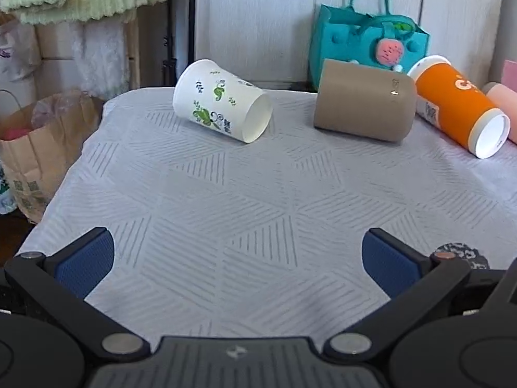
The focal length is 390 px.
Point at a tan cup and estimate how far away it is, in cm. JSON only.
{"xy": [364, 107], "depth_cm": 36.8}
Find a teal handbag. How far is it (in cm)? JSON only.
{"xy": [364, 38], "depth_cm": 86.9}
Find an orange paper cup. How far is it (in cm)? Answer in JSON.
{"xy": [458, 112], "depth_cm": 38.1}
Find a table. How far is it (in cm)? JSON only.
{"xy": [229, 204], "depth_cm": 28.6}
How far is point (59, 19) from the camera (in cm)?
66.0
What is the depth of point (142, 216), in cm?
26.5
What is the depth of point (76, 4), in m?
0.656
